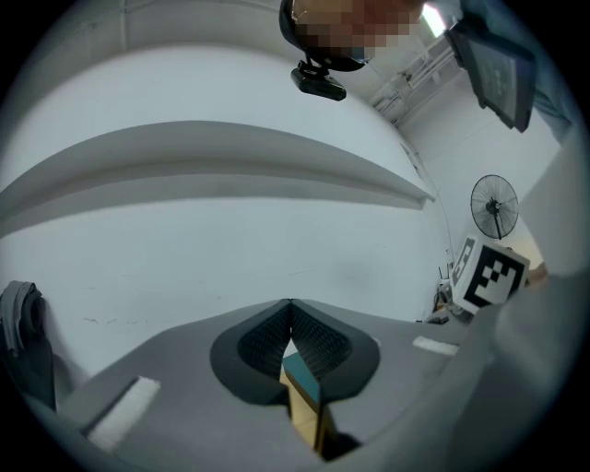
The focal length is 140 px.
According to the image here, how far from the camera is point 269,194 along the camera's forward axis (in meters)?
0.52

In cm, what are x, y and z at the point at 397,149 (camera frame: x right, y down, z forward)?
(110.7, -89.5, 113.2)

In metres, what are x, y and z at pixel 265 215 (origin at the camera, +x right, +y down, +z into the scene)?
(-0.097, -0.067, 0.485)

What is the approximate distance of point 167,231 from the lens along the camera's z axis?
1.085 feet

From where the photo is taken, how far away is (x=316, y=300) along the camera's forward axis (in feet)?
1.53

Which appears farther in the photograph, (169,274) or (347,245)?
(347,245)

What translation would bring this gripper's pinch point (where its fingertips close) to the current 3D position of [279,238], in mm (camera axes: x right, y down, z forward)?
(-55, -38, 371)

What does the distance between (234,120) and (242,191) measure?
0.24 m

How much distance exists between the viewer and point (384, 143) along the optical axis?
3.091ft

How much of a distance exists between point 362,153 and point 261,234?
646 mm

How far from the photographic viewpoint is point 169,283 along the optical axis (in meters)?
0.30

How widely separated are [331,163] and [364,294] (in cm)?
64.3

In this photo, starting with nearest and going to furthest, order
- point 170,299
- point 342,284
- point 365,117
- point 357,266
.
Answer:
point 170,299 < point 342,284 < point 357,266 < point 365,117

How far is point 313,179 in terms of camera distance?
64.7cm

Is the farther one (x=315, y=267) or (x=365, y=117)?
(x=365, y=117)

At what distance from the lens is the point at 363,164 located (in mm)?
648

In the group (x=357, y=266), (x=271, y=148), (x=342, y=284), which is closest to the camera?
(x=271, y=148)

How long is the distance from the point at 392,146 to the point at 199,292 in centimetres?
176.1

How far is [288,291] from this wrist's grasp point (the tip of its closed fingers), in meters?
0.35

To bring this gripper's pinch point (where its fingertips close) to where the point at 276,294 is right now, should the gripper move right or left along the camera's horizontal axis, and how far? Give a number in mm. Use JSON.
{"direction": "left", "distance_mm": 62}

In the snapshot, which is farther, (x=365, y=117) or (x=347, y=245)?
(x=365, y=117)

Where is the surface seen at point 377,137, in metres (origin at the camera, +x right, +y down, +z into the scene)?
(0.679, -0.779, 0.887)

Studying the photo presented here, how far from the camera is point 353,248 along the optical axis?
0.63 meters

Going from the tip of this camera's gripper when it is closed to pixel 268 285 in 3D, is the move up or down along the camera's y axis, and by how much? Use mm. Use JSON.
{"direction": "down", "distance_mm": 108}

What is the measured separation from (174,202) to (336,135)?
0.71m

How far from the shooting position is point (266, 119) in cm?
38.7

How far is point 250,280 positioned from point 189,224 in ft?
0.84
